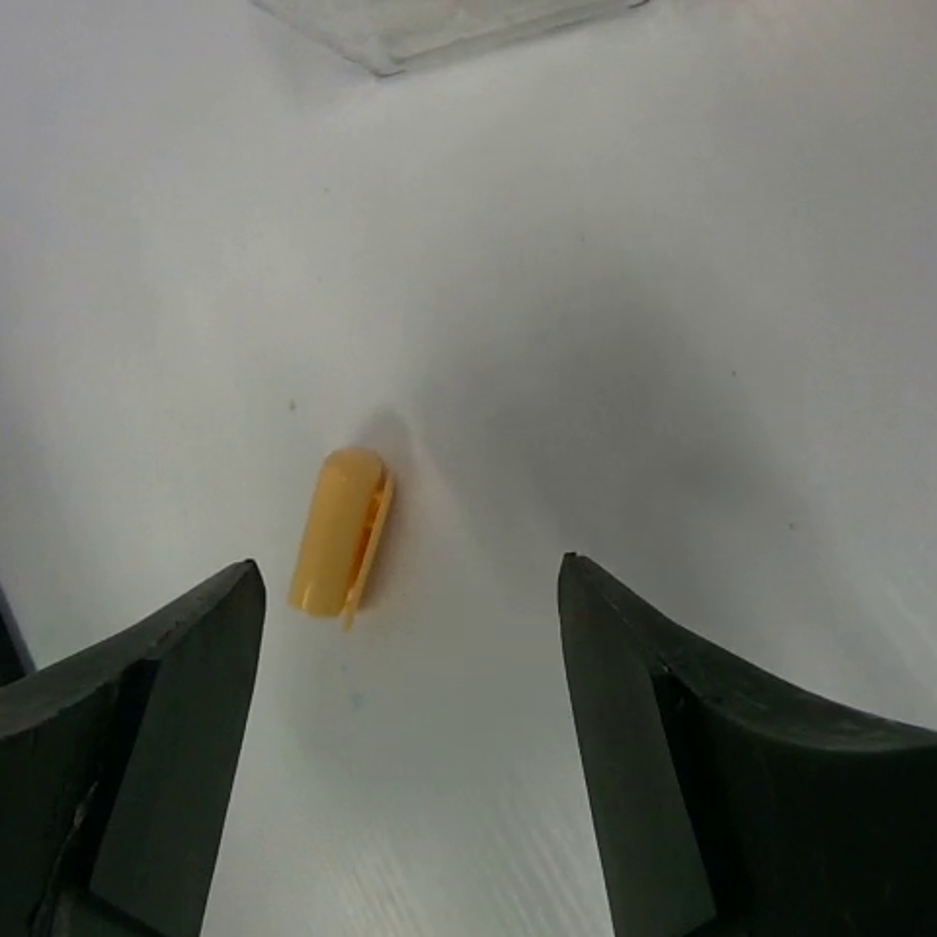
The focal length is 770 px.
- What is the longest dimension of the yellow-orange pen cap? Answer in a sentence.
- Tip to tip, the yellow-orange pen cap measures about 42 mm.
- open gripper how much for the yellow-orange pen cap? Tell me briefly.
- The yellow-orange pen cap measures 18 mm across.
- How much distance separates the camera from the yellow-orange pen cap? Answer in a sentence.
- The image puts the yellow-orange pen cap at a depth of 186 mm.
